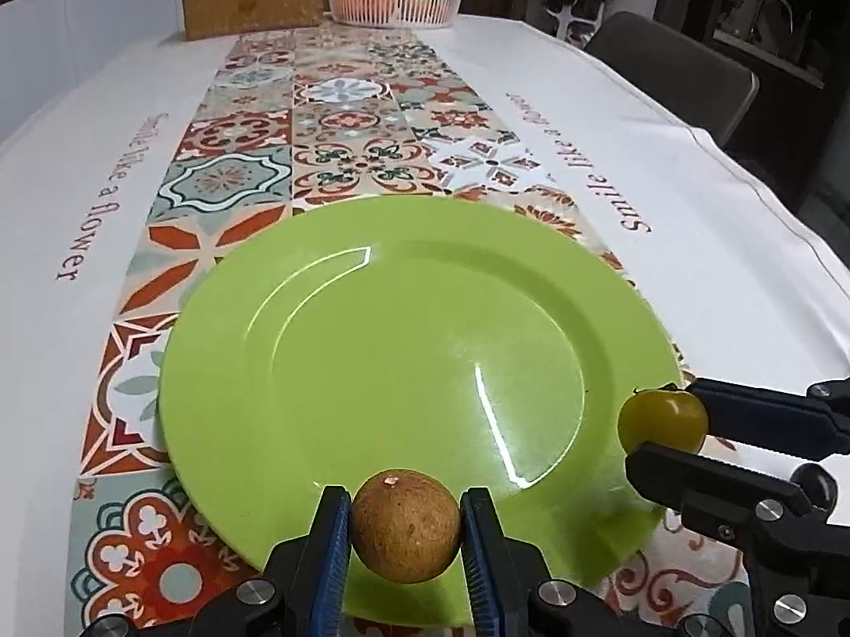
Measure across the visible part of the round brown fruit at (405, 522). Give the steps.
Physical size ≈ 2.7 cm
Edges: (405, 469), (405, 584)
Apparent size = 584 − 469 = 115 px
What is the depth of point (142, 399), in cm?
19.2
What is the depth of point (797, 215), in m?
1.027
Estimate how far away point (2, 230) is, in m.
0.279
